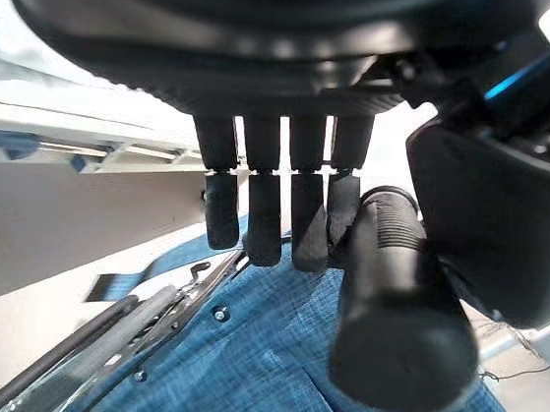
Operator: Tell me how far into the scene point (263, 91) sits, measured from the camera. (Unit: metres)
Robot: 0.071m.
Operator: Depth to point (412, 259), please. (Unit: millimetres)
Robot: 75mm.
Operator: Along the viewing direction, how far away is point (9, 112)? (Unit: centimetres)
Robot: 27.9cm.
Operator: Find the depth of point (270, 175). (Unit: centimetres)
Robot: 10.8cm.
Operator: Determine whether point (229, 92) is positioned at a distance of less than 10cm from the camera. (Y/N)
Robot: Y.
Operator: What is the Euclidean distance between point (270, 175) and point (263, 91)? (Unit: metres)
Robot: 0.040m.
